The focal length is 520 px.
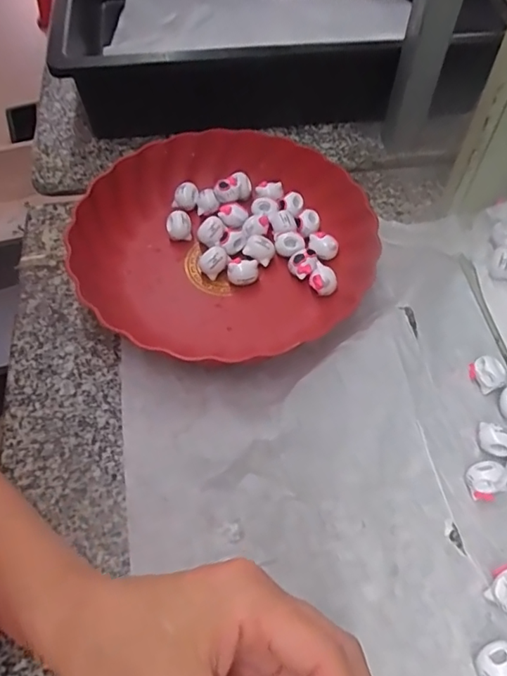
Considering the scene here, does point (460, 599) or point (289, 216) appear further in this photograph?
point (289, 216)

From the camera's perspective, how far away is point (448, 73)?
0.50m

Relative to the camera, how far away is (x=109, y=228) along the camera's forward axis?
0.46 metres

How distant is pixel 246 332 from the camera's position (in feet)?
1.41

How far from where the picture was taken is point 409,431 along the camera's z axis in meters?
0.38

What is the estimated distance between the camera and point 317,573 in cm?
33.2

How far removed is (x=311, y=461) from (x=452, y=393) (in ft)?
0.40

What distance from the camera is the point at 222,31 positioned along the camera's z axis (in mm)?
658

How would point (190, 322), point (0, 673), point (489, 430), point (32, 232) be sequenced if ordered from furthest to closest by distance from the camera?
point (32, 232) → point (190, 322) → point (489, 430) → point (0, 673)

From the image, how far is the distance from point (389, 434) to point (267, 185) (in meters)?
0.26

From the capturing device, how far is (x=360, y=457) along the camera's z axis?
1.207ft

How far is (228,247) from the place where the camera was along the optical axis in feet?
1.50

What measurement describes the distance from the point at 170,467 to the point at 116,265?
191mm

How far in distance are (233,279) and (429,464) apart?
21.1 cm

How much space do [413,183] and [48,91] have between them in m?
0.43

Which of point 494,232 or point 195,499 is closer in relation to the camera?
point 195,499

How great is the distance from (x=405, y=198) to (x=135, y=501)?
37.5 centimetres

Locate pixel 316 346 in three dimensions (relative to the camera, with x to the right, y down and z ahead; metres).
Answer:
(0.049, 0.007, 0.409)

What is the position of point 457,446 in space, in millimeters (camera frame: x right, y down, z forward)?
(146, 78, 376)

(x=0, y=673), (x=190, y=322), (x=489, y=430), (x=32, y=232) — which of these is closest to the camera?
(x=0, y=673)

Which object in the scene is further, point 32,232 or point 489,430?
point 32,232

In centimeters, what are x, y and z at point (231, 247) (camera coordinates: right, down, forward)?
(-1.9, -7.9, 45.8)

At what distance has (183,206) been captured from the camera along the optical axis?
489 mm
